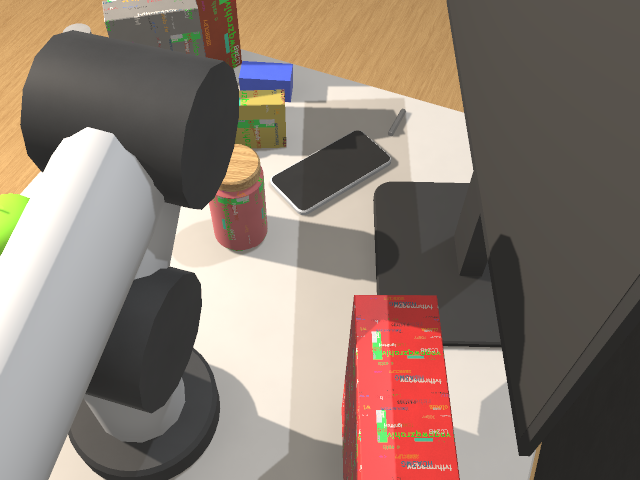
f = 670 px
| camera-nearest of the monitor at (x=532, y=200) and the phone at (x=330, y=172) | the monitor |
| estimated 3D distance, the monitor at (x=532, y=200) to the box at (x=262, y=119) | 436 mm |
| the block at (x=267, y=77) observed depth | 882 mm |
| pixel (x=150, y=12) camera distance | 734 mm |
| depth order the box at (x=262, y=119) vs pixel (x=42, y=287) - farther | the box at (x=262, y=119) |
